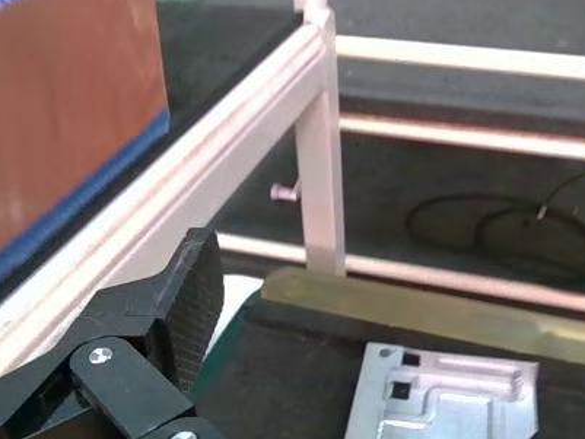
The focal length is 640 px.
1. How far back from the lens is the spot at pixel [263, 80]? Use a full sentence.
The distance between the lens and the spot at pixel [263, 80] is 0.390 m.
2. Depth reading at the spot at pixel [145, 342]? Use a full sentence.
The spot at pixel [145, 342] is at a depth of 0.117 m.
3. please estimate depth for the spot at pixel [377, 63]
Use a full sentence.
From the lens, the spot at pixel [377, 63] is about 0.951 m away.
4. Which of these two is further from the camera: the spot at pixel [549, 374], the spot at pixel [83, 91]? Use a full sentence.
Of the pair the spot at pixel [549, 374] and the spot at pixel [83, 91], the one farther out is the spot at pixel [549, 374].
